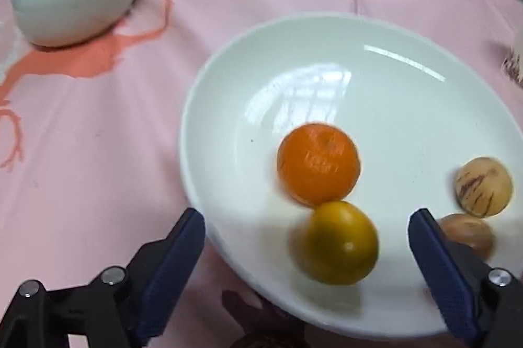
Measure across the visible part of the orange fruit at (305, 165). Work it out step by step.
Real size ≈ 4.4 cm
Endpoints: (278, 174), (357, 151)
Size in pixels = √((357 - 278)² + (174 - 151)²) = 82 px
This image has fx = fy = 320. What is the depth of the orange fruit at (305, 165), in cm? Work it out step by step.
Distance from the camera = focal length · real size / size in pixels = 320 · 4.4 / 82 = 17.2 cm
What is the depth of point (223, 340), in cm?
13.1
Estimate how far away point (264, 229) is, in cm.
16.8
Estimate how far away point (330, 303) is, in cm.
13.9
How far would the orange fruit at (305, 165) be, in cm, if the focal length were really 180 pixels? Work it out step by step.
Distance from the camera = focal length · real size / size in pixels = 180 · 4.4 / 82 = 9.7 cm
